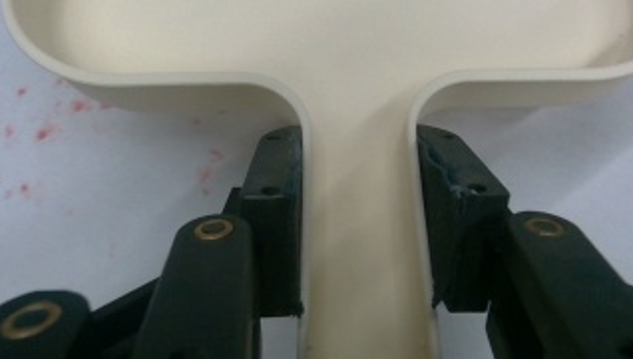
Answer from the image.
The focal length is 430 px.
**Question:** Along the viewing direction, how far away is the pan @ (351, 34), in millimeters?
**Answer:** about 114 mm

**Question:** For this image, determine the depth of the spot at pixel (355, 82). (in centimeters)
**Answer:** about 10.9 cm

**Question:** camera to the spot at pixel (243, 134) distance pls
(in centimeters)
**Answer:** about 14.3 cm

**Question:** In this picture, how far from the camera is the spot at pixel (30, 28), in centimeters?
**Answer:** about 10.1 cm

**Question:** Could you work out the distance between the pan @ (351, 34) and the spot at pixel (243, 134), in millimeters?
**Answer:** about 50 mm

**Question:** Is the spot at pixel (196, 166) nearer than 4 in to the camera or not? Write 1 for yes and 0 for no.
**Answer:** 0

